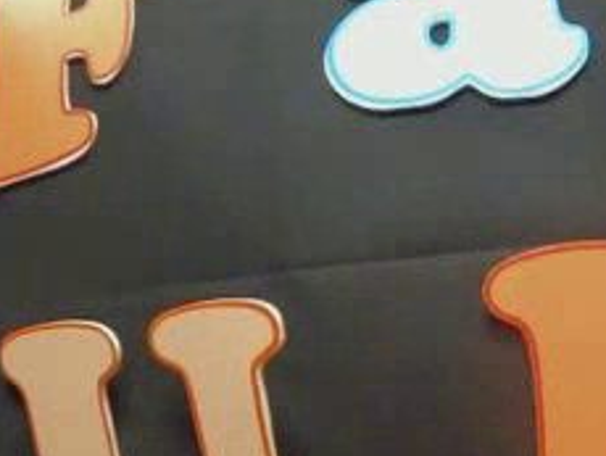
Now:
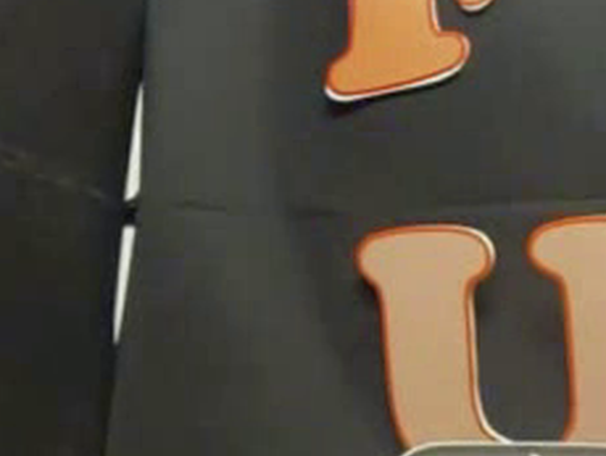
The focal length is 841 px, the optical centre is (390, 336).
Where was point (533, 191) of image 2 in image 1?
[168, 273]
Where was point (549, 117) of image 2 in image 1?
[180, 191]
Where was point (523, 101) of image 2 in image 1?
[154, 176]
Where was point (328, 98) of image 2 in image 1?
out of view
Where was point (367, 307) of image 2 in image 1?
[15, 410]
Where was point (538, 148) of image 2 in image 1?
[171, 226]
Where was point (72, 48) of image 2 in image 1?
out of view
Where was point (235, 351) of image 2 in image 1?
out of view
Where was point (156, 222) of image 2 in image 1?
out of view
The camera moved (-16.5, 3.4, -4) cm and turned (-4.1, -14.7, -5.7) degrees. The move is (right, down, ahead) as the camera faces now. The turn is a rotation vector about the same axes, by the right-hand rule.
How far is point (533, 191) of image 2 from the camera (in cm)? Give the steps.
Match in image 1: (168, 273)
Lens distortion: too large to triangulate
Depth ≈ 87.9 cm
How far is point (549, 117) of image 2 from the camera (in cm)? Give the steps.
Match in image 1: (180, 191)
Lens distortion: too large to triangulate
Depth ≈ 88.7 cm
